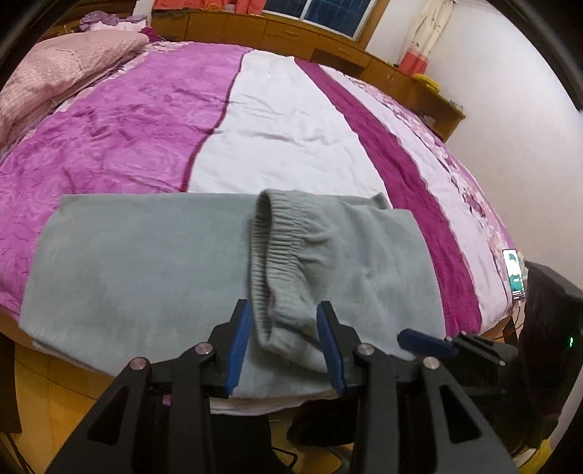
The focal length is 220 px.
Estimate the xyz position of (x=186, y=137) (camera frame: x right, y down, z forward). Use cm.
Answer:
(-13.4, -15.8, 26.7)

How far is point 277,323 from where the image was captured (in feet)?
0.45

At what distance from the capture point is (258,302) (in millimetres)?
155

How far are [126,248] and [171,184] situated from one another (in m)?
0.09

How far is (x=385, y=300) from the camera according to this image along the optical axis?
0.18 m

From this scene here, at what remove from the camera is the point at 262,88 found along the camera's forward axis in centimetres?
46.3

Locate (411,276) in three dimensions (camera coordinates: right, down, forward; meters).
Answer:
(0.134, 0.029, 0.202)

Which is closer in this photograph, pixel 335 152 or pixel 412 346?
pixel 412 346

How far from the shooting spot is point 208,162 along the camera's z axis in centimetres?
24.2

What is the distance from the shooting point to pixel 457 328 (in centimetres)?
22.5

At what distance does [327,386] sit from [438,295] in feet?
0.53

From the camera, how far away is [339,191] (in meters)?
0.28

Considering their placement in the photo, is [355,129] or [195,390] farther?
[355,129]

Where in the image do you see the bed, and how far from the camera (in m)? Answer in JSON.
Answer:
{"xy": [292, 120], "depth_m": 0.384}

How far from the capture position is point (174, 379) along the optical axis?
5.7 cm

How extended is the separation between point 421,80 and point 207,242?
2584 millimetres

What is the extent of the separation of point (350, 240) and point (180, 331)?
0.511 feet

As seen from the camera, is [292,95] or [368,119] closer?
[292,95]
